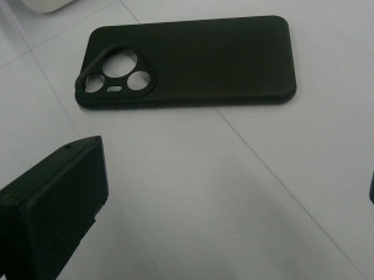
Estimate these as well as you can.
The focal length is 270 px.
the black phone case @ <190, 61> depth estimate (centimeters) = 20
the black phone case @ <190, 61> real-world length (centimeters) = 16
